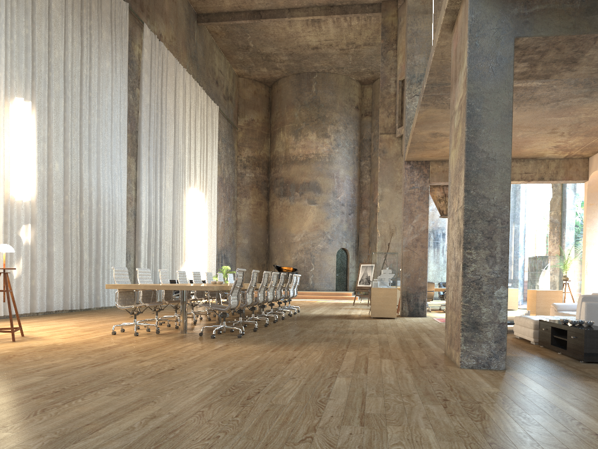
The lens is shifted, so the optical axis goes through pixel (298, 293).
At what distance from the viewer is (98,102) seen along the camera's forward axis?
13206 mm

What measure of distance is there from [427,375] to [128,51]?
1443 cm

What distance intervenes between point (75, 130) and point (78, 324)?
5.48 meters

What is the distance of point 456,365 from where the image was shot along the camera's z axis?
5.33 m

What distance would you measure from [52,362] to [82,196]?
28.0 ft

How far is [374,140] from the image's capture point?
2743 centimetres

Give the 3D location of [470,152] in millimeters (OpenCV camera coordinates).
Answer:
(1703, -1400, 5099)

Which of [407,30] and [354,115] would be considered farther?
[354,115]

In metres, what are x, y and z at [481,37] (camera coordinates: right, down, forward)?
(1.80, -2.53, 5.06)

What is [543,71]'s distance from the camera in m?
5.79

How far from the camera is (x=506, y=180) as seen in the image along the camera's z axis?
5.05 meters

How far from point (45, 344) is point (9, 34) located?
7073 millimetres

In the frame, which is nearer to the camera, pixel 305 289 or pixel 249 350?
pixel 249 350

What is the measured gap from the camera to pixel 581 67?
5680mm

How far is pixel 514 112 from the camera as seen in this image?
29.4 ft

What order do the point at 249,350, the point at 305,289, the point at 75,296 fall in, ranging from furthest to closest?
the point at 305,289 > the point at 75,296 > the point at 249,350

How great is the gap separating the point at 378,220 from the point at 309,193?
7.65 metres

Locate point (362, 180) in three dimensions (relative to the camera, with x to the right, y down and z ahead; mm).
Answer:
(3464, -6173, 28059)

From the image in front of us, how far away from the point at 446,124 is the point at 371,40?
50.4 feet

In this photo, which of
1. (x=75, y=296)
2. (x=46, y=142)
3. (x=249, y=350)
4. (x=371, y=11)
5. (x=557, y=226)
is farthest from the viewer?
(x=371, y=11)

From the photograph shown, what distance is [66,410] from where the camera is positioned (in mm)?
3294

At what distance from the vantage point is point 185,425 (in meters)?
2.99

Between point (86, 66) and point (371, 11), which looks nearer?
point (86, 66)
